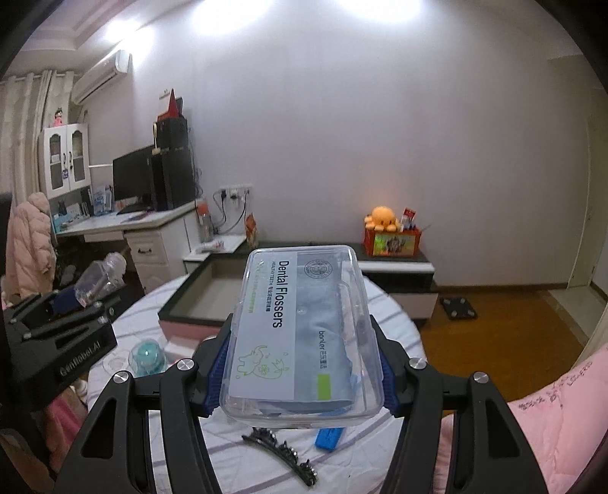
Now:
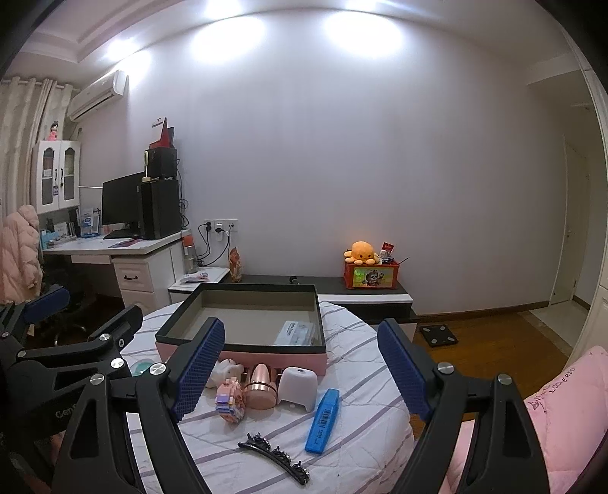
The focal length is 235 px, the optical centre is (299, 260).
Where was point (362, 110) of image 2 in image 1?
[380, 73]
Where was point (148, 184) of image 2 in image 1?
[158, 157]
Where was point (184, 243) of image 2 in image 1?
[199, 212]
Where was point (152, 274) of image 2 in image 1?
[165, 246]
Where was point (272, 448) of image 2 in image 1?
[278, 443]
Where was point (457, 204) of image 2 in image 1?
[480, 173]
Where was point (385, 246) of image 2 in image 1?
[406, 212]
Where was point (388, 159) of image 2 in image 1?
[408, 122]
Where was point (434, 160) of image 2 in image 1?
[457, 126]
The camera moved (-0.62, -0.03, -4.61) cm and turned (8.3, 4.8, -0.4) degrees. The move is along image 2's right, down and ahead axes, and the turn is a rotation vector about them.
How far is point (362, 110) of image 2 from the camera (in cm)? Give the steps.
Same point in image 1: (380, 73)
Lens distortion: too large to triangulate
Depth ≈ 129.2 cm
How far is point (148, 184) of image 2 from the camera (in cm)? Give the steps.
Same point in image 1: (158, 157)
Lens distortion: too large to triangulate
Depth ≈ 115.5 cm
